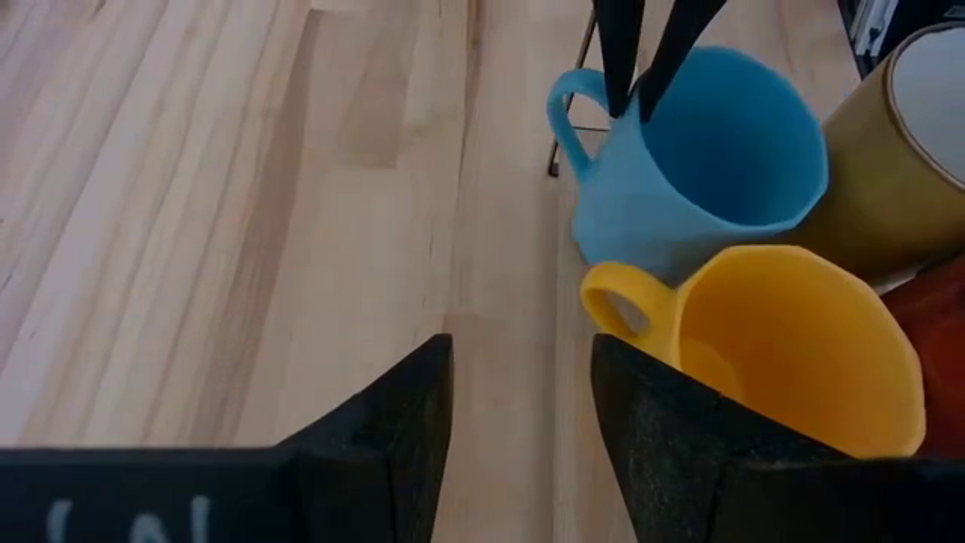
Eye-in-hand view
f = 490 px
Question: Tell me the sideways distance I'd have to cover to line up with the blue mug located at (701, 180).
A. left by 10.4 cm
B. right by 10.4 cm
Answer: B.

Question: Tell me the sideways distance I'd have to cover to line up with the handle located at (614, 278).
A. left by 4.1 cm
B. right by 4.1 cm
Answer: B.

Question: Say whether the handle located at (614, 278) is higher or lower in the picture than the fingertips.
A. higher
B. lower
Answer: A.

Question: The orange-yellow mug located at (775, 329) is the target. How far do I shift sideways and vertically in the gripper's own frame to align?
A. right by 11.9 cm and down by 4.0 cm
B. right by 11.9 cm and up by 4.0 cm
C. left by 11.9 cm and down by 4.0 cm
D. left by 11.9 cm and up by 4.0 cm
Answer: A.

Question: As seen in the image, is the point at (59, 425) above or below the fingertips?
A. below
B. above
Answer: A.

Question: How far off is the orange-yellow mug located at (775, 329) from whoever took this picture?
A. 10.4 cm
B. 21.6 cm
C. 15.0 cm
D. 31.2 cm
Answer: B.

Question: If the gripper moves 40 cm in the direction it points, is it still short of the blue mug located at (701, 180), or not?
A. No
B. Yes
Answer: A.

